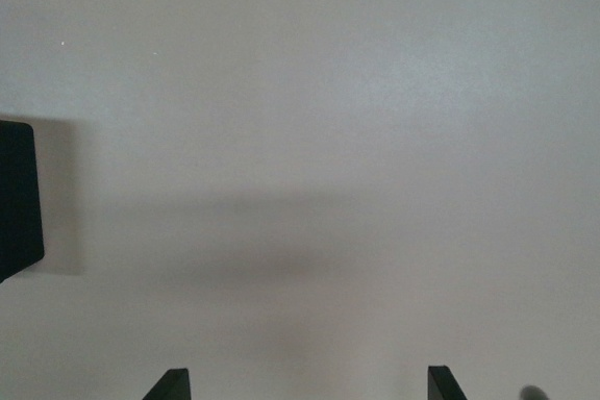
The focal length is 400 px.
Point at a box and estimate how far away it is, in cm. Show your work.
Position in the image: (16, 198)
Opposite edges: (22, 123), (22, 270)
Apparent size = 270 - 123 = 147 px
Physical size ≈ 22.3 cm
Depth = focal length * physical size / apparent size = 400 * 22.3 / 147 = 60.7 cm
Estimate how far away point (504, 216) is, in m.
0.619
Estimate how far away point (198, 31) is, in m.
0.581
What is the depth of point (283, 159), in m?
0.617
